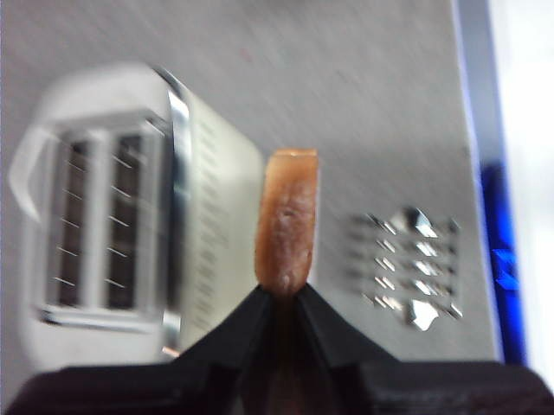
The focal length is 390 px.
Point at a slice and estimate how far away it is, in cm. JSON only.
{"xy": [287, 211], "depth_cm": 11.6}
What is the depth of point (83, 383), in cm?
5.5
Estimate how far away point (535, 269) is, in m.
0.377
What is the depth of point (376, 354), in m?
0.082
